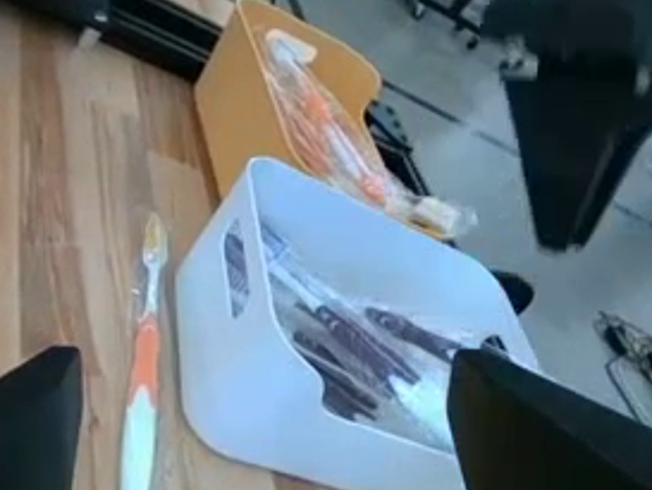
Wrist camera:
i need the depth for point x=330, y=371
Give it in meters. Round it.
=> 0.40 meters
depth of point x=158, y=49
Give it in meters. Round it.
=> 0.56 meters
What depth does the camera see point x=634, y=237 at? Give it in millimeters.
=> 4701 millimeters
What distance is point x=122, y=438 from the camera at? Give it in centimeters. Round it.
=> 33 centimeters
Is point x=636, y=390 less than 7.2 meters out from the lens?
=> yes
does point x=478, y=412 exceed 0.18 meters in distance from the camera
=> no
